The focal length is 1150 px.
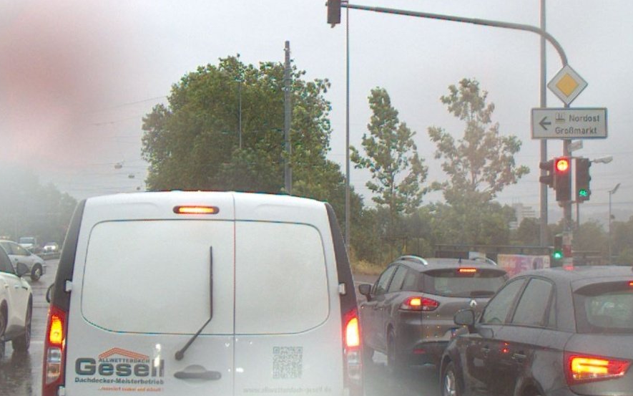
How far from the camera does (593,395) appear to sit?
24.3 ft

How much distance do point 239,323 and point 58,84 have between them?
145cm

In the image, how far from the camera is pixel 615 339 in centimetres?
745

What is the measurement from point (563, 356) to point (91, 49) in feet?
12.5

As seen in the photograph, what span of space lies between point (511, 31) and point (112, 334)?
62.8 feet

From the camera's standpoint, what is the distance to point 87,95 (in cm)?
566

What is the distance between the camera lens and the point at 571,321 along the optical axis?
769cm

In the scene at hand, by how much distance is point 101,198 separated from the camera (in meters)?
5.80

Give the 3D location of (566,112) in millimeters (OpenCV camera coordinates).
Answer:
(4991, -1612, 23658)

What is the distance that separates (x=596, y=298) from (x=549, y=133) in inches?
645

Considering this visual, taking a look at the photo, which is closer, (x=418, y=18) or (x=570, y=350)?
(x=570, y=350)

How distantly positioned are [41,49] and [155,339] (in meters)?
1.49

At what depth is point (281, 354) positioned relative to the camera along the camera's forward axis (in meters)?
5.76

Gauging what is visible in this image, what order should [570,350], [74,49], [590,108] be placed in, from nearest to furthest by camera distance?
1. [74,49]
2. [570,350]
3. [590,108]

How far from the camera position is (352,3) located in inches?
924

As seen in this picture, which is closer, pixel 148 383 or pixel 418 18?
pixel 148 383

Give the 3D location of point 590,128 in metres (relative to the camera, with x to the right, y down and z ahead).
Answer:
(5.48, -1.31, 23.71)

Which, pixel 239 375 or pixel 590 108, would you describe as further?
pixel 590 108

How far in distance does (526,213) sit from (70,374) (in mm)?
18995

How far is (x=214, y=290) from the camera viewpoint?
226 inches

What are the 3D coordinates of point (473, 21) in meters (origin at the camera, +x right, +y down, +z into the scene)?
(3.12, -3.37, 23.64)

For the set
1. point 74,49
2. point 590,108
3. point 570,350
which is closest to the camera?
point 74,49

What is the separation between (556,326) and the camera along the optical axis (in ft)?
25.1
